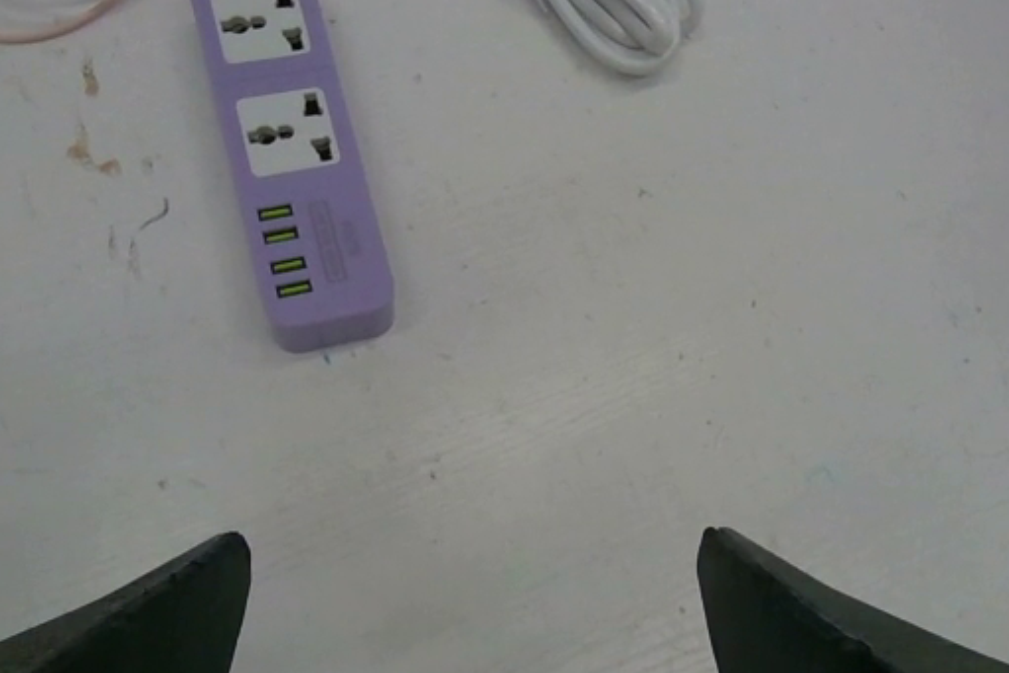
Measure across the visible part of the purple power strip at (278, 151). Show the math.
Actual span: about 4.6 cm
Edge pixels: (232, 162), (351, 134)
Span in the image = sqrt((351 - 232)^2 + (162 - 134)^2) = 122 px
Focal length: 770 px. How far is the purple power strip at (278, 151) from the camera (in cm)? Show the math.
Depth = focal length * actual span / span in the image = 770 * 4.6 / 122 = 29.0 cm
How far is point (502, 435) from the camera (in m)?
0.314
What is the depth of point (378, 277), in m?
0.289
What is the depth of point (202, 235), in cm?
31.2
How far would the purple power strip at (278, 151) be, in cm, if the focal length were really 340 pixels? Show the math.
Depth = focal length * actual span / span in the image = 340 * 4.6 / 122 = 12.8 cm
